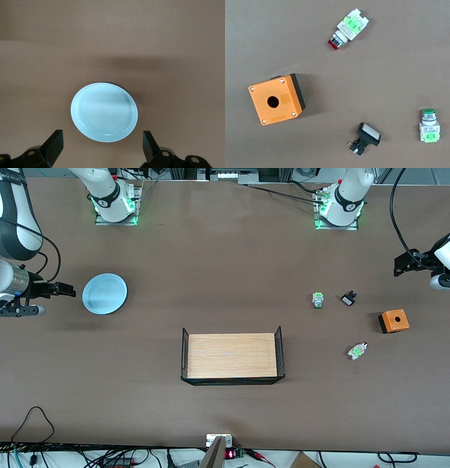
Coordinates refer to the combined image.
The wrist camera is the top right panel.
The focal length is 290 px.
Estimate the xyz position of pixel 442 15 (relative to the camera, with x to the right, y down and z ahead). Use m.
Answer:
(0.201, -0.132, 0.532)

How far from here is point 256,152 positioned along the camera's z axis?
0.63 metres

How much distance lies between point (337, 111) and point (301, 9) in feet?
0.69

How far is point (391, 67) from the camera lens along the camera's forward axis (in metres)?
0.56

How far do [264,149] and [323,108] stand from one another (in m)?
0.16

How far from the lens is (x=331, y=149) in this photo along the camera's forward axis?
2.000 feet

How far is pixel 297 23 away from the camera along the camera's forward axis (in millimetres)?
573

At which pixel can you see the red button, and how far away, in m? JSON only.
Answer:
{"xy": [349, 30], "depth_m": 0.536}

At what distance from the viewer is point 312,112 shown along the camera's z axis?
60.1cm

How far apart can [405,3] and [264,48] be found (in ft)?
0.95

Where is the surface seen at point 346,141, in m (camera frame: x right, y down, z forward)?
(0.020, 0.122, 0.602)

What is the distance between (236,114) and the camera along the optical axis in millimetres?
624

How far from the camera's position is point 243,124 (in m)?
0.63

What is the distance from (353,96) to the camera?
58.3 centimetres

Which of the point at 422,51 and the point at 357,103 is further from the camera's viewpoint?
the point at 357,103

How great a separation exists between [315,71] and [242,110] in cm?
17.7

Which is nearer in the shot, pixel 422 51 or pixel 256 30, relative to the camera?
pixel 422 51

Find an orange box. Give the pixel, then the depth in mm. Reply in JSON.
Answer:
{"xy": [274, 100], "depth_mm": 545}

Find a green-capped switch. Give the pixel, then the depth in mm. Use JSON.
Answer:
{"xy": [428, 126], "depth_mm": 548}

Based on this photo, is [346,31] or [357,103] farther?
[357,103]
